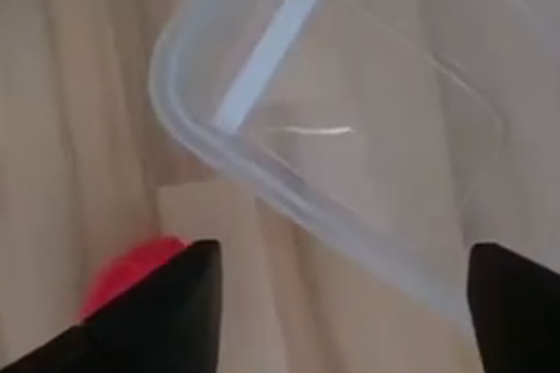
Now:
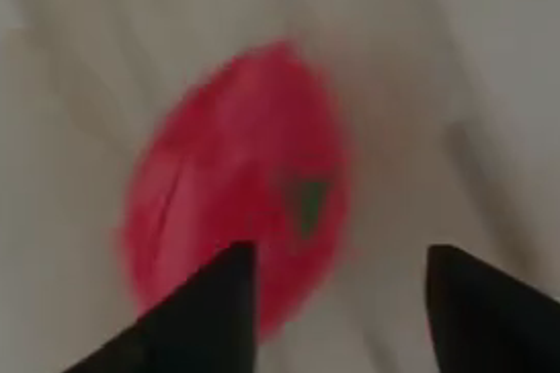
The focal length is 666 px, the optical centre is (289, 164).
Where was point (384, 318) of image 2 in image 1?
out of view
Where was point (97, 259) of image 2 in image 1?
out of view
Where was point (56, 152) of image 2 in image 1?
out of view
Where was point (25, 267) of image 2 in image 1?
out of view
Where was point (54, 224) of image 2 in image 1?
out of view
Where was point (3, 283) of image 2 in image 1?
out of view
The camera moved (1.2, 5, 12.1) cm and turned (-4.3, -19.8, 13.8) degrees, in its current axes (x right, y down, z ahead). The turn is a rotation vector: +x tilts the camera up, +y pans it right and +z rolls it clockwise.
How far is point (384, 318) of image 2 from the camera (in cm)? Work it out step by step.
In image 1: out of view, so can't triangulate
Depth by eye ≈ 16.2 cm
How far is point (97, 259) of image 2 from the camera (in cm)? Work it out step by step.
In image 1: out of view, so can't triangulate
Depth by eye ≈ 17.2 cm
